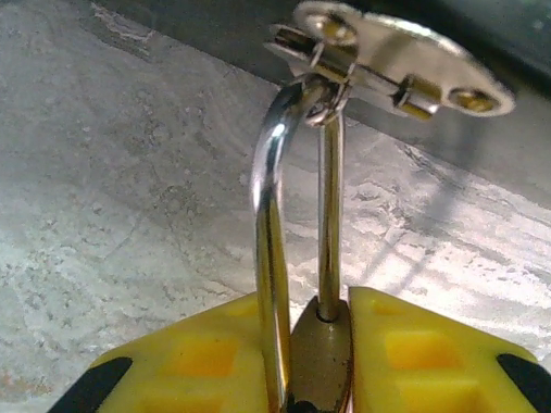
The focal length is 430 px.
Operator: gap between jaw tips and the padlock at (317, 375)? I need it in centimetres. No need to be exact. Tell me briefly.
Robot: 2 cm.
